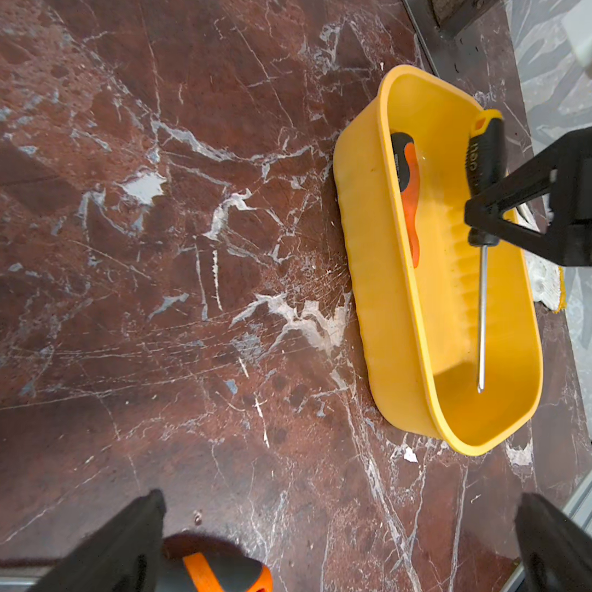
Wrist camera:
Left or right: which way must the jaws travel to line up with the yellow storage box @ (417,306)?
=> The answer is right.
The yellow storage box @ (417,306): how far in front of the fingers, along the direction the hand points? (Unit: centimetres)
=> 12.7 centimetres from the fingertips.
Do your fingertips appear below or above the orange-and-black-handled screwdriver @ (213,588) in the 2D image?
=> In the 2D image, the fingertips are above the orange-and-black-handled screwdriver @ (213,588).
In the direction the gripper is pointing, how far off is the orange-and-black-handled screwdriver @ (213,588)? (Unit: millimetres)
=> About 28 millimetres along the axis.
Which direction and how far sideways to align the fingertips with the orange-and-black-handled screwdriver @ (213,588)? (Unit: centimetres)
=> My estimate is 5.3 centimetres left.
